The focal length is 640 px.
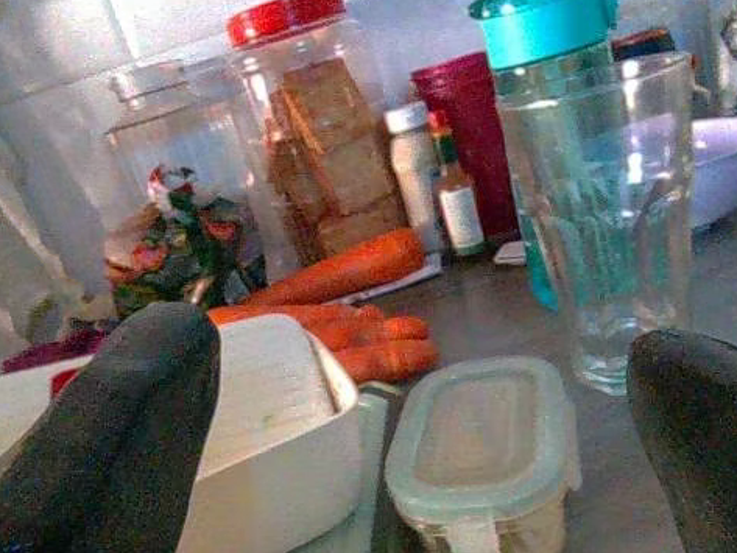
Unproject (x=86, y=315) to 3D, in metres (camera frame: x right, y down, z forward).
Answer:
(-0.263, 0.037, 0.602)

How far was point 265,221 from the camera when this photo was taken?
607 millimetres

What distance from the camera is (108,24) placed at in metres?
0.659

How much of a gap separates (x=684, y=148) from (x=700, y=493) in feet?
0.734

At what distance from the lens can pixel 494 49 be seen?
1.176 feet

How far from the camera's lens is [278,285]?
548mm

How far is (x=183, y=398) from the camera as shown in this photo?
8.2 cm

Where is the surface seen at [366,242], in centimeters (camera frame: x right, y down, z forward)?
(0.0, -3.0, 55.9)

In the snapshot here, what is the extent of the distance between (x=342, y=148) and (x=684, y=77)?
340 mm

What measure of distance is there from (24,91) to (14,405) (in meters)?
0.522

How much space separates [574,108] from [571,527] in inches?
6.52

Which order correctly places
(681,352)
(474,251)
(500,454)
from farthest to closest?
(474,251), (500,454), (681,352)

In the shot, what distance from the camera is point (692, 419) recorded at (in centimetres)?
8.2

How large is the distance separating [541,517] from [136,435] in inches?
7.05

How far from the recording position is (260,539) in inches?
9.22

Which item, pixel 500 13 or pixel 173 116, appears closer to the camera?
pixel 500 13

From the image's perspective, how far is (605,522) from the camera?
0.232m

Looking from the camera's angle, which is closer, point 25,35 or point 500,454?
point 500,454

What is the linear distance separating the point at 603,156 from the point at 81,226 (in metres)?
0.618

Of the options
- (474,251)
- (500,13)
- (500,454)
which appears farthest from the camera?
(474,251)

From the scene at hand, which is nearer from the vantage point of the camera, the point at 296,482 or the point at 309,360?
the point at 296,482

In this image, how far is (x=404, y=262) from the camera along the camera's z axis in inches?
21.40

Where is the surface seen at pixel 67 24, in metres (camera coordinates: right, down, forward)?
(-0.303, -0.254, 0.662)
